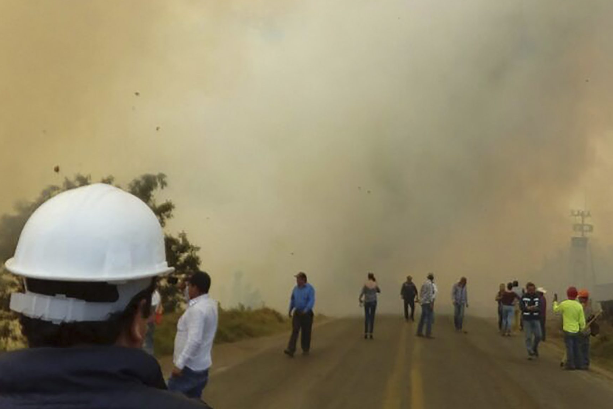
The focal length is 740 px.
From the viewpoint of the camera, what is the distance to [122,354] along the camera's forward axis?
57.9 inches

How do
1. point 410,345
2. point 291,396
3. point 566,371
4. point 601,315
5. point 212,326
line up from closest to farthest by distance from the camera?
point 212,326 < point 291,396 < point 566,371 < point 410,345 < point 601,315

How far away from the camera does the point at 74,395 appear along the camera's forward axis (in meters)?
1.41

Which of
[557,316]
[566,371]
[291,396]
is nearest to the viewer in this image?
[291,396]

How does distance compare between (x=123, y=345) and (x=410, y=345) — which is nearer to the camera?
(x=123, y=345)

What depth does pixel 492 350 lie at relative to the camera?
55.9ft

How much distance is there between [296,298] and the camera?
14.7 metres

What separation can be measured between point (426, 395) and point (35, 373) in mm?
9590

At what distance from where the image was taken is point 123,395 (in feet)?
4.65

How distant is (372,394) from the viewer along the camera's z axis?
10.5m

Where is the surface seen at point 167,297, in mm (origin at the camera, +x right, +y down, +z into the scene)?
(-4756, 3206, 25721)

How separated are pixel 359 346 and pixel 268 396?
729 centimetres

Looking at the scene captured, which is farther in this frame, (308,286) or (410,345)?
(410,345)

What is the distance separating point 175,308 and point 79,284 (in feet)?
82.6

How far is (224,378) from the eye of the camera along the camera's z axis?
11646mm

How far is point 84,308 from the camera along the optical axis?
1562 mm

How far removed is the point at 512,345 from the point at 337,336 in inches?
180

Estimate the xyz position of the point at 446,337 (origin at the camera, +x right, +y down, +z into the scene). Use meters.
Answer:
(3.87, 3.66, 20.34)

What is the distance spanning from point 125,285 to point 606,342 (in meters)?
20.7

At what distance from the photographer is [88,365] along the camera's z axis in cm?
143

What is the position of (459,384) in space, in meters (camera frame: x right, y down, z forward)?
(2.41, 2.82, 11.59)

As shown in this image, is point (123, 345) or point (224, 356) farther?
point (224, 356)

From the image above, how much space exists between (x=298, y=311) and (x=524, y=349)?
20.7 ft
